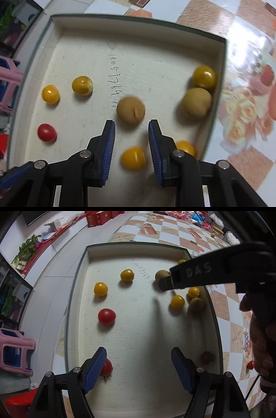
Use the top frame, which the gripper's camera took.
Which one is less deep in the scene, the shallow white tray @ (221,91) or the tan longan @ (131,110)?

shallow white tray

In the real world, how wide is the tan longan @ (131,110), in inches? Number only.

1.0

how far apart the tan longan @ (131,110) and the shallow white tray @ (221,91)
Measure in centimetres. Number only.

7.4

